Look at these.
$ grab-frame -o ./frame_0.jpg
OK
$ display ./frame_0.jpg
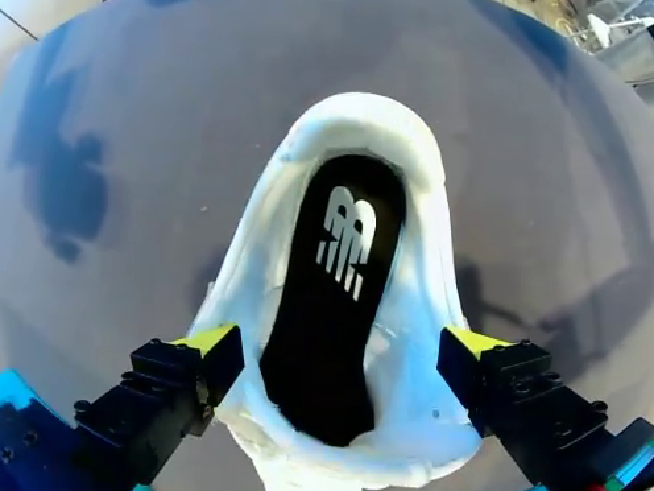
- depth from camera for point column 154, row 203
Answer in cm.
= 19.8
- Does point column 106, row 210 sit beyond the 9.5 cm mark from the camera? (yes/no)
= Yes.
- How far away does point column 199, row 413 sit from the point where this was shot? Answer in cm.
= 6.8
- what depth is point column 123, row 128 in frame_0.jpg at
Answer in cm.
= 19.8
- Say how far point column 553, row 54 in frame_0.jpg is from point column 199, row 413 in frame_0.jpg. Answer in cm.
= 43.3
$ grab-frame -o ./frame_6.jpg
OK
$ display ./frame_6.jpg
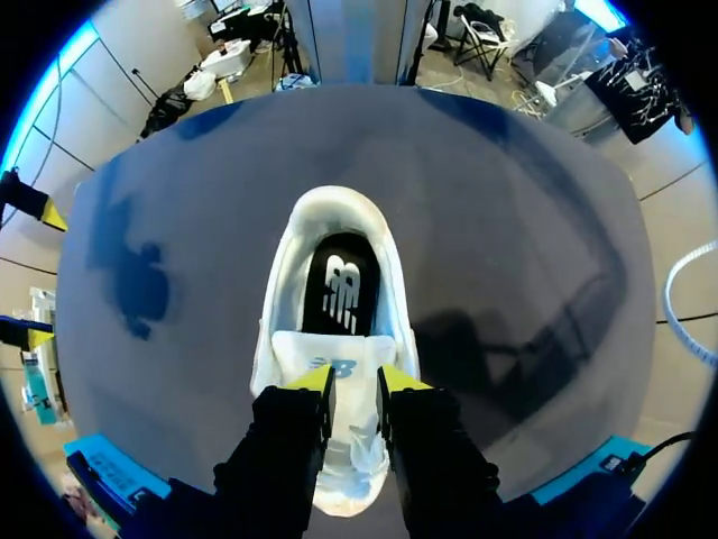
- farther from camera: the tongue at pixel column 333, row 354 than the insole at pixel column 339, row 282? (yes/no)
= No.
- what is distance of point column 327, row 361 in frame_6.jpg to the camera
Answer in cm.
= 11.9
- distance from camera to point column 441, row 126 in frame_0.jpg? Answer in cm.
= 19.4
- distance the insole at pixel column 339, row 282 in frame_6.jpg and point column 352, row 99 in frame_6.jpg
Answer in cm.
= 27.0
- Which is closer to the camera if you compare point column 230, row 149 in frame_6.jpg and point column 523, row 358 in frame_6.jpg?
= point column 523, row 358 in frame_6.jpg
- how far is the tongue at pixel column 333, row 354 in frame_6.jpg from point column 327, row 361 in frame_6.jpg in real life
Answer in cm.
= 0.5
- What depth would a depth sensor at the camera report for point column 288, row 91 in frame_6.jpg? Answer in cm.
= 27.6
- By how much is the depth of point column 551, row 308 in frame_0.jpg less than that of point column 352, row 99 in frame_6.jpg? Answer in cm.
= 7.5
